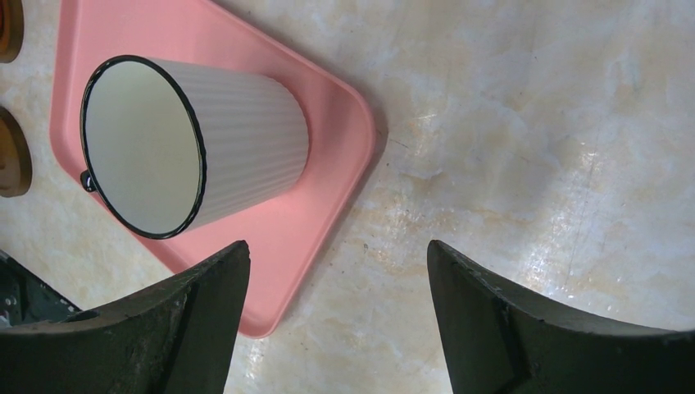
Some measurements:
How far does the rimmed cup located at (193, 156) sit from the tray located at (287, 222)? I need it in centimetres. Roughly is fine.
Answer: 12 cm
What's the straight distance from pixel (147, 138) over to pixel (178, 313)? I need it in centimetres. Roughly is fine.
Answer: 12 cm
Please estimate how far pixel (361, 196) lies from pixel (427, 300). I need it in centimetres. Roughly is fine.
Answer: 8 cm
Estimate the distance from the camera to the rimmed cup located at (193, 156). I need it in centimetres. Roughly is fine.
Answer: 16 cm
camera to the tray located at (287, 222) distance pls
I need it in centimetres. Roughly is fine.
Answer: 26 cm
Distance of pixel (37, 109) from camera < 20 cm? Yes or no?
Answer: no
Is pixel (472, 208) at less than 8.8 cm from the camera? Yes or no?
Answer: no
